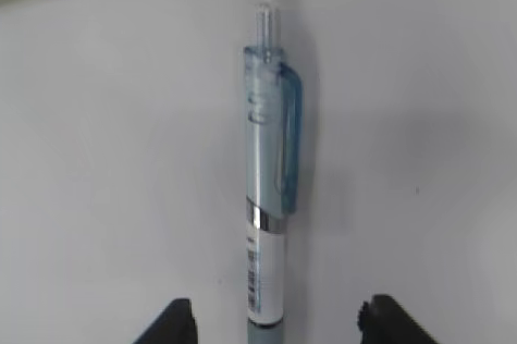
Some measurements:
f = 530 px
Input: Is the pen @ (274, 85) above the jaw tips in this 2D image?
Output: Yes.
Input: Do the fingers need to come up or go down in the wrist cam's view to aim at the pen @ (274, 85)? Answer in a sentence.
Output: From the wrist cam's viewpoint, getting the tool on the pen @ (274, 85) means going up.
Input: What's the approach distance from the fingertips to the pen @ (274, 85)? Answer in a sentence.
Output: In the gripper's forward direction, the gap from the tips to the pen @ (274, 85) measures 4.3 centimeters.
